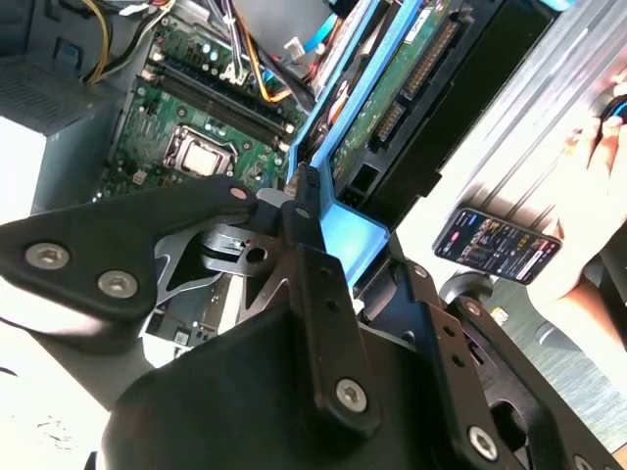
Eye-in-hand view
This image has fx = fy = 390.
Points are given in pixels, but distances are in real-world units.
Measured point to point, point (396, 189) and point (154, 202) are 7.3cm apart.
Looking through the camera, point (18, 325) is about 6.1cm away.
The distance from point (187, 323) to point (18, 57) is 29.5cm.
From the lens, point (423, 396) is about 7.9cm away.
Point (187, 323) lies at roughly 39.6cm from the camera.
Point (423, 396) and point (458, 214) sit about 43.3cm from each other.
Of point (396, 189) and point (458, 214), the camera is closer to point (396, 189).
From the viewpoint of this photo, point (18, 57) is 35.3cm away.
